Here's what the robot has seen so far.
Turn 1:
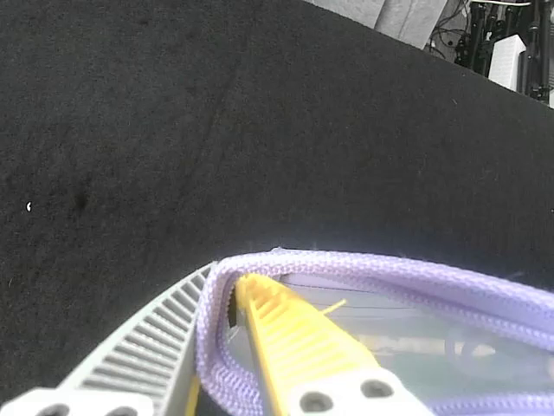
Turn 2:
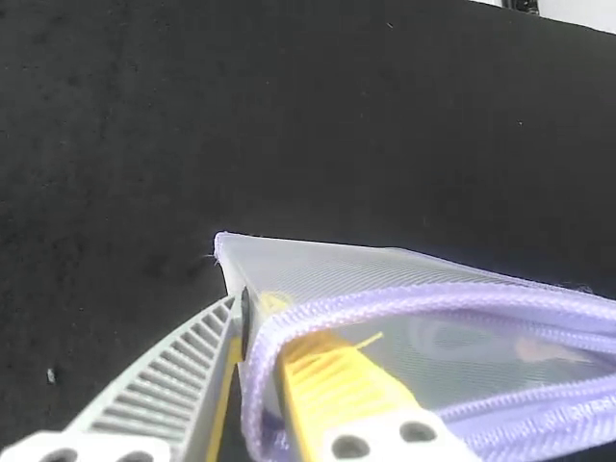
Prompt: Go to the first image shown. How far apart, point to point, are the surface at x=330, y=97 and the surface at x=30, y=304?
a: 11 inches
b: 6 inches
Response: a

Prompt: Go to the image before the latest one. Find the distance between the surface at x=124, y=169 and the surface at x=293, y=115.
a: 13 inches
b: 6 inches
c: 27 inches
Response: b

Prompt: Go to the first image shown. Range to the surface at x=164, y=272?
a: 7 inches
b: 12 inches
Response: b

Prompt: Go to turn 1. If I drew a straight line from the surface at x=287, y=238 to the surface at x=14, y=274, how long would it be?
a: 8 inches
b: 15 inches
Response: a

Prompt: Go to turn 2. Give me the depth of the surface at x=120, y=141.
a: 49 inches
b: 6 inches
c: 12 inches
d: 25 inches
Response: c

